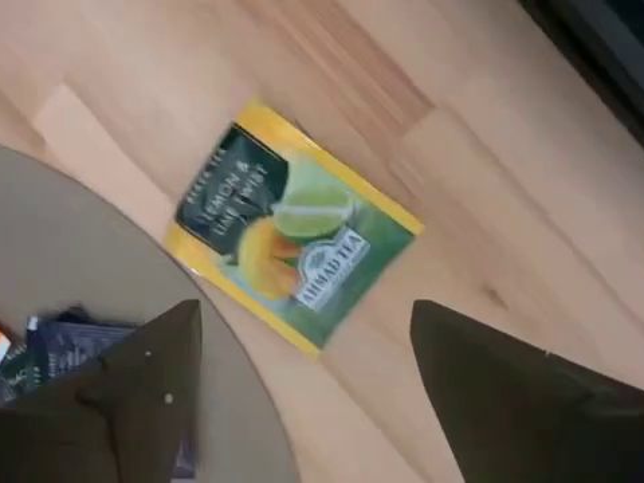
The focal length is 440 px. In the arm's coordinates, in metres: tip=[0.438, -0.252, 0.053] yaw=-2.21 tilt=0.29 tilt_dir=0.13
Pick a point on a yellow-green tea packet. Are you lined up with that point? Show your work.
Yellow-green tea packet: at (294, 251)
Going straight down, the gripper lands at: (327, 274)
Error right in the image ≈ -0.012 m
Error up in the image ≈ 0.007 m
Image right, in the arm's axes = (cos(yaw), sin(yaw)) = (cos(-2.21), sin(-2.21)) = (-0.597, -0.803)
Image up, in the arm's axes = (-sin(yaw), cos(yaw)) = (0.803, -0.597)
Move = error right · image right + error up · image up = -0.012 · (-0.597, -0.803) + 0.007 · (0.803, -0.597) = (0.013, 0.005) m
Target = tip + move = (0.438, -0.252) + (0.013, 0.005) = (0.451, -0.247) m
Length of the move = √(0.013² + 0.005²) = 0.014 m
Lined up (within 0.02 m)? 0.014 < 0.02, so yes
